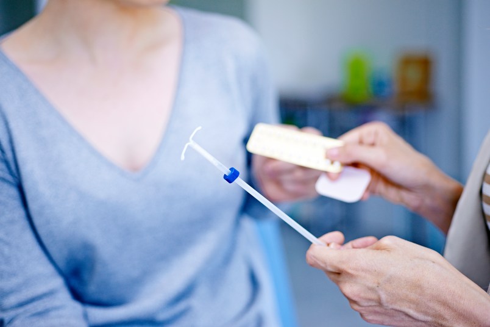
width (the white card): 4 centimeters.
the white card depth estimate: 92 centimeters.
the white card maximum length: 7 centimeters.
